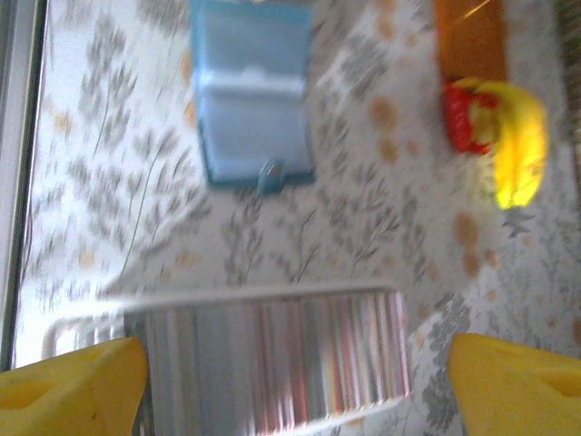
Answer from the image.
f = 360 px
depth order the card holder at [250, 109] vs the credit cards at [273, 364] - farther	The card holder
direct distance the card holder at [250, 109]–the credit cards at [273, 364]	21 cm
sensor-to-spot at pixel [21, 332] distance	22 cm
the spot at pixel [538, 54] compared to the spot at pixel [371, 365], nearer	The spot at pixel [371, 365]
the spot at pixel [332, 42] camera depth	37 cm
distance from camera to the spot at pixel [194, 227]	28 cm
